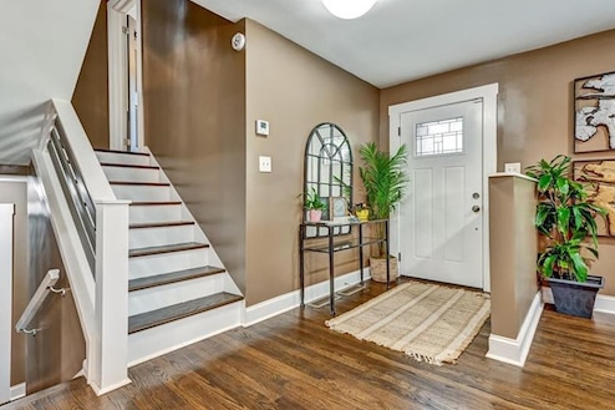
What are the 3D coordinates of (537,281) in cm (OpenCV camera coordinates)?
(202, 66, 298)

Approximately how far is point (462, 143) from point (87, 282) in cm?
352

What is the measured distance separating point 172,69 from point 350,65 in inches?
71.3

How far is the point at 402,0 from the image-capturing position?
229 cm

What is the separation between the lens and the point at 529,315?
7.98ft

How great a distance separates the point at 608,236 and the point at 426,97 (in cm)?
210

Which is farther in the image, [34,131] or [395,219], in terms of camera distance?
[395,219]

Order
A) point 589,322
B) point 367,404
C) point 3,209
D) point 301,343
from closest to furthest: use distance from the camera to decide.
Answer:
1. point 367,404
2. point 301,343
3. point 589,322
4. point 3,209

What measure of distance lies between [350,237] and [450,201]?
1150mm

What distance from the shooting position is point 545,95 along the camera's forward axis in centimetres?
306

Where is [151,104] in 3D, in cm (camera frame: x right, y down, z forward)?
(-172, -111, 356)

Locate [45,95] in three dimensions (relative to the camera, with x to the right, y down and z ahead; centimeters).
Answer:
(-193, -81, 236)

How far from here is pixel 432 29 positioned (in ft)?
8.85

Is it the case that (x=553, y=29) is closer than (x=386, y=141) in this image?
Yes

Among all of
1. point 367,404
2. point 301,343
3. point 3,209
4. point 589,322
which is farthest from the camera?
point 3,209

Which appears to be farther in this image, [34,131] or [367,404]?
[34,131]

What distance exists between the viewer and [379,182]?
371 cm

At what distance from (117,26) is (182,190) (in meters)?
2.66

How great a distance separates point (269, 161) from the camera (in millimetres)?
2703

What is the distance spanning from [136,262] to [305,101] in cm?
196

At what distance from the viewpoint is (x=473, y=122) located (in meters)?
3.45

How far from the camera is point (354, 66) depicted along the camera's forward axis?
3458 mm

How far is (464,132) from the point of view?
3.51 m
